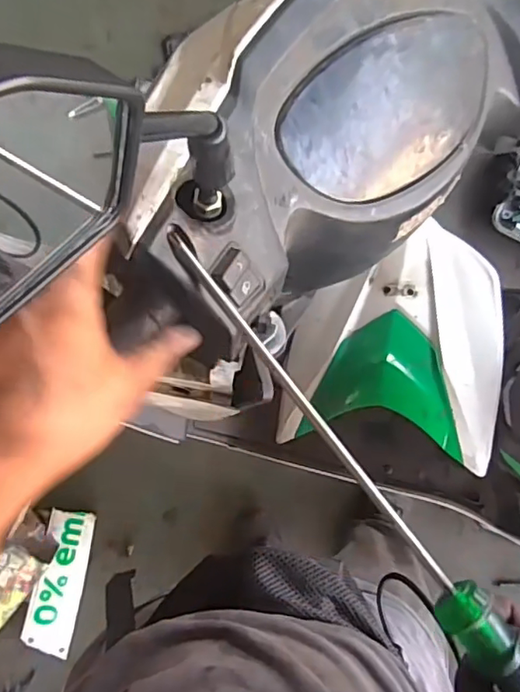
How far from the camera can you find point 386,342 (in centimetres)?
92.8

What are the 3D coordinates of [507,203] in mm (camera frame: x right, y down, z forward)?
(633, -359, 1447)

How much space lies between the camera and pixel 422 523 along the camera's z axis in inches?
51.08

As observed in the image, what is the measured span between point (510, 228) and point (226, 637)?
4.462 ft

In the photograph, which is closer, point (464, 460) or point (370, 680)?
point (370, 680)

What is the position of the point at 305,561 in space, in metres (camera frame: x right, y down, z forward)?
(0.038, 0.177, 0.444)

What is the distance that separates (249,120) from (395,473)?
2.575ft

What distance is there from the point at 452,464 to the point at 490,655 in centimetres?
72.0

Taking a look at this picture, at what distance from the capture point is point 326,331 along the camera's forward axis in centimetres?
98.2

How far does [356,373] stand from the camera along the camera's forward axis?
94.4cm

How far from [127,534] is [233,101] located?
119.8cm

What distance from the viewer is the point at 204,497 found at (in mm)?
1329

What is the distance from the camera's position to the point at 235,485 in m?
1.326

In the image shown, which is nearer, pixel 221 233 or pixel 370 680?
pixel 221 233

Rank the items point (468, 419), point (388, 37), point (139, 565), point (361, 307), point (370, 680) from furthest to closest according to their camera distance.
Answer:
point (139, 565)
point (361, 307)
point (468, 419)
point (388, 37)
point (370, 680)

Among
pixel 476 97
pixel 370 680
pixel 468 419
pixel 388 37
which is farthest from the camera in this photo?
pixel 468 419

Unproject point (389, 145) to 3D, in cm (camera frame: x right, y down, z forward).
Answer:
(8.8, -13.3, 38.7)

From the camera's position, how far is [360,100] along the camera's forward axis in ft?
1.227

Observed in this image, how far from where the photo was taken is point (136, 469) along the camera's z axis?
52.22 inches

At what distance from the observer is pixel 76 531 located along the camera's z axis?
131.6 centimetres

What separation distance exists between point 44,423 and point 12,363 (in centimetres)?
2.6

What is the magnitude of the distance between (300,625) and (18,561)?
3.196 feet

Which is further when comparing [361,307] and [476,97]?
[361,307]
